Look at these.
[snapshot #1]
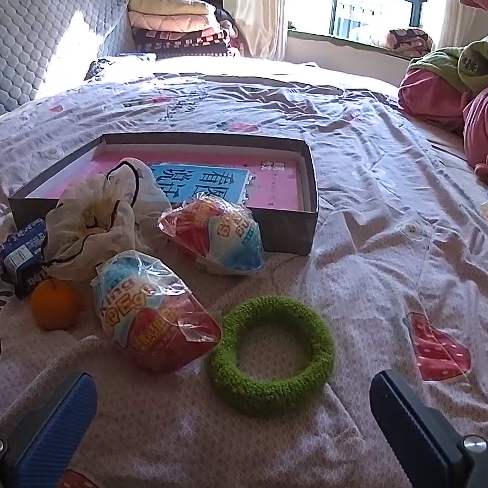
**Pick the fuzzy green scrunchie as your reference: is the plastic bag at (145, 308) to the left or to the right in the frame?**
left

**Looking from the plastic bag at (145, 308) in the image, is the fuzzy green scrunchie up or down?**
down

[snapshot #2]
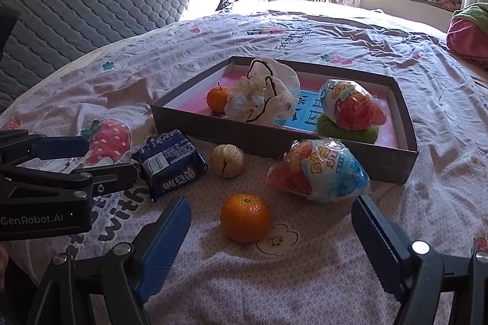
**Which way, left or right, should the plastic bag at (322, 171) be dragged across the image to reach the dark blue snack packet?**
left

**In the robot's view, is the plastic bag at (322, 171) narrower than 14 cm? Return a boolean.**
True

